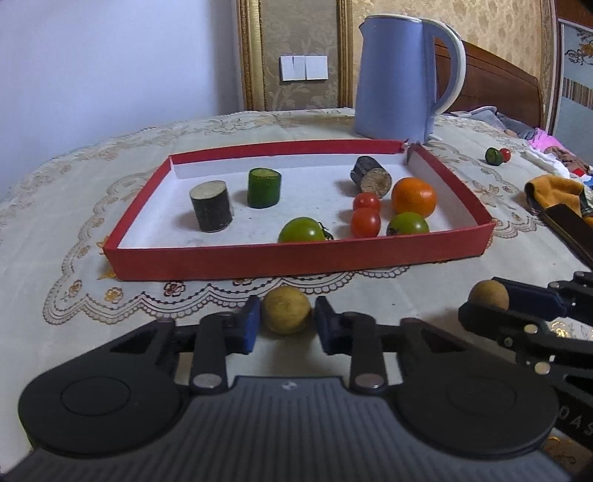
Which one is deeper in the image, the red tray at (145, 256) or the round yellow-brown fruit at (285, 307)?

The red tray is further.

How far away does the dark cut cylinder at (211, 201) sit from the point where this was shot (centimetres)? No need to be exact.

Approximately 22 centimetres.

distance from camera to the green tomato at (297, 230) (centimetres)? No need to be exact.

Estimated at 19 centimetres.

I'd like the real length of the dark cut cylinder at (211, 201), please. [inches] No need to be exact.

My estimate is 2 inches.

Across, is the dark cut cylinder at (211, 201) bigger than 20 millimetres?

Yep

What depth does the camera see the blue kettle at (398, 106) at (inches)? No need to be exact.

Depth: 15 inches.

